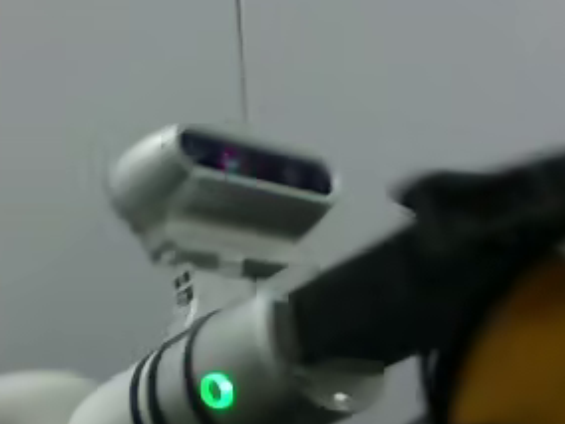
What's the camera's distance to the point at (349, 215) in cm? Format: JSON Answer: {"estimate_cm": 79.6}
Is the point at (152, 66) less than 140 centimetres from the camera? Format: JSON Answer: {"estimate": true}
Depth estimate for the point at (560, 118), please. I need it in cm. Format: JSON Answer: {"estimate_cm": 83.1}
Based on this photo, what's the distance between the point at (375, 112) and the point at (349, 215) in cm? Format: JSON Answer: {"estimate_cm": 7.2}
